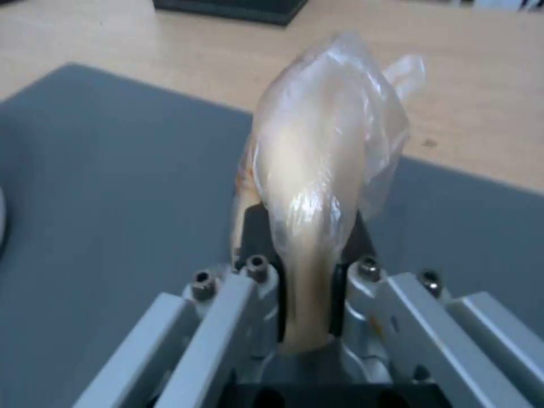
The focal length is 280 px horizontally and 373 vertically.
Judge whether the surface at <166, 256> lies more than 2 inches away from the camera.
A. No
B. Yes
B
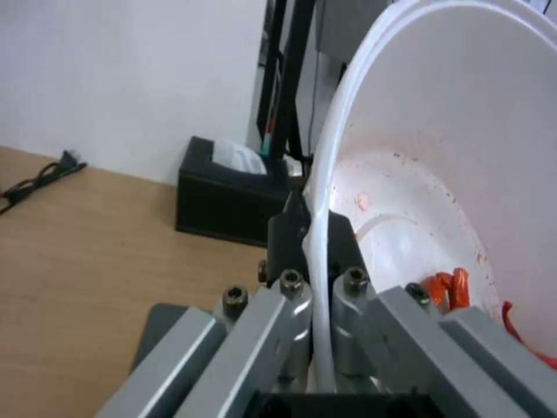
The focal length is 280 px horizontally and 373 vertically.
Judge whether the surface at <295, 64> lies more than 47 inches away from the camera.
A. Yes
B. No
B
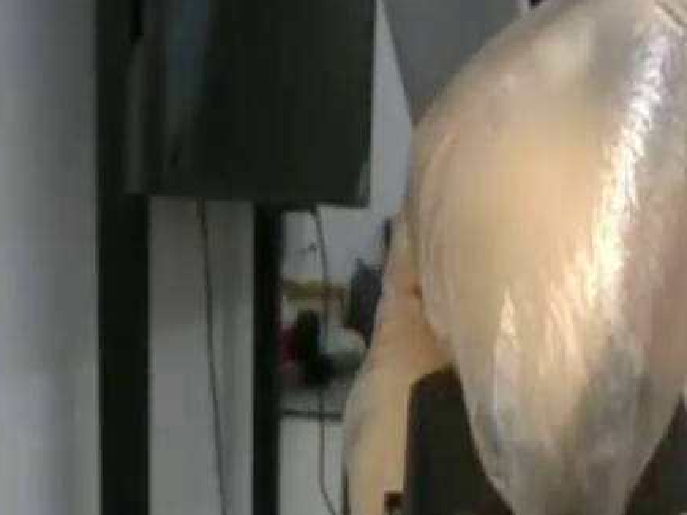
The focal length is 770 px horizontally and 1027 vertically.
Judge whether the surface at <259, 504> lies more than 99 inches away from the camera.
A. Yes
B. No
B
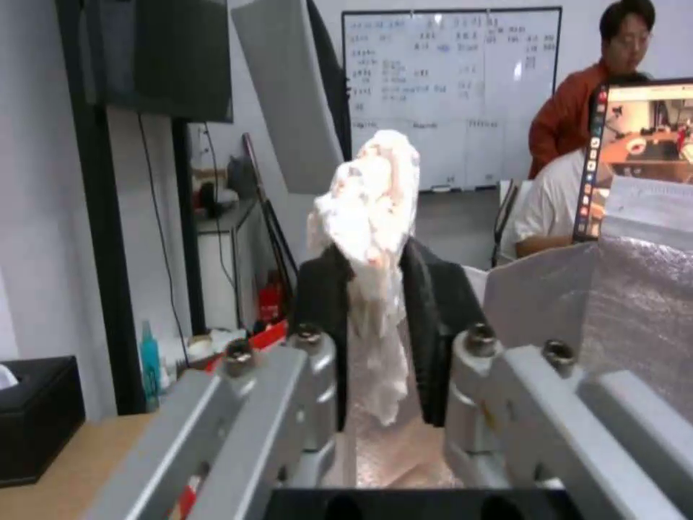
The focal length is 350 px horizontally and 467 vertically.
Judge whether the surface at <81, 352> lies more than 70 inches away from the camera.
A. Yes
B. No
B
